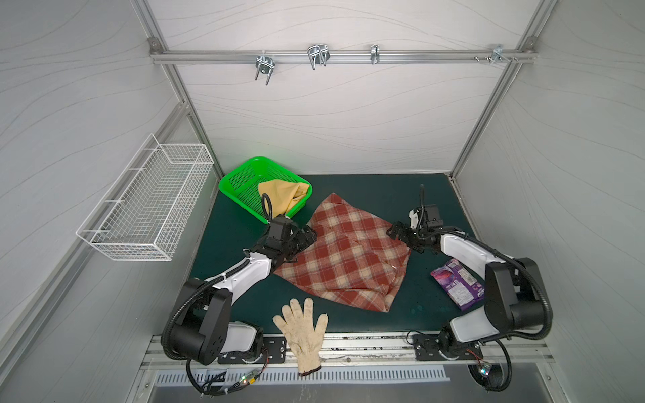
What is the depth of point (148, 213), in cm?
69.9
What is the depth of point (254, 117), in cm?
101.8
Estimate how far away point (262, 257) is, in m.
0.63
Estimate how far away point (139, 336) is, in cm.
72.2
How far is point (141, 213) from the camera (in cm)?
69.5
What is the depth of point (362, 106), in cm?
99.4
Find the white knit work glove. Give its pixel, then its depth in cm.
(304, 337), 76.8 cm
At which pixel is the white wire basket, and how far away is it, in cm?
(143, 214), 69.6 cm
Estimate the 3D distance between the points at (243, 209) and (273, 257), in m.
0.43
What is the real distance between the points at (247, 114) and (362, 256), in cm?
73.7
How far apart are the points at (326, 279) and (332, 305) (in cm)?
9.1
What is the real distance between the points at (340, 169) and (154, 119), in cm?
77.5
